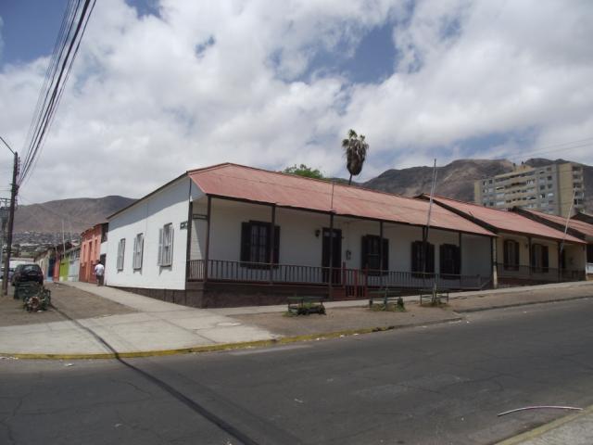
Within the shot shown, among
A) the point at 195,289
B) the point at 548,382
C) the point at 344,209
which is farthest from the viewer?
the point at 344,209

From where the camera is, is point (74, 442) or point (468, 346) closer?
point (74, 442)

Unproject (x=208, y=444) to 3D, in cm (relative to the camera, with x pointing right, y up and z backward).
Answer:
(-82, -206, -484)

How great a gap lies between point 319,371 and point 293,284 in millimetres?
10628

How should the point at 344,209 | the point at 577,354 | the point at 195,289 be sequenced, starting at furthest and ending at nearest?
the point at 344,209, the point at 195,289, the point at 577,354

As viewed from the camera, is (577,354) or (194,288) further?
(194,288)

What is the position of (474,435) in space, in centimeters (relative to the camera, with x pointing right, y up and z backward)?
(179, -213, -522)

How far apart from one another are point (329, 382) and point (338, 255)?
14.7 meters

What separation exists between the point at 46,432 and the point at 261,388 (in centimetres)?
272

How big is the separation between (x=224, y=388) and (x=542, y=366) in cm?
507

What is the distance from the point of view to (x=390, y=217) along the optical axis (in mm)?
21766

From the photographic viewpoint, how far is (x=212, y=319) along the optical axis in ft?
46.5

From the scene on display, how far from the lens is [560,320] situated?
14219 mm

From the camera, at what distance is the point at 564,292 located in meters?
23.5

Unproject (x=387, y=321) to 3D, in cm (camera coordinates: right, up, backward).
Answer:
(249, -269, -1423)

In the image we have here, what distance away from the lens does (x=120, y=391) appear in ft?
22.4

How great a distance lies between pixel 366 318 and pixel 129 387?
342 inches

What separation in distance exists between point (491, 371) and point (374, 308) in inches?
334

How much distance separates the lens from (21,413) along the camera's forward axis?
19.1ft

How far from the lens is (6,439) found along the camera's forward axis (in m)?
4.95

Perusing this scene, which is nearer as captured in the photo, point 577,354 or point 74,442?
point 74,442

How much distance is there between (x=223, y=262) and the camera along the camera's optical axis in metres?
18.0

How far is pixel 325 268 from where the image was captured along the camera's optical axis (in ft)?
65.5
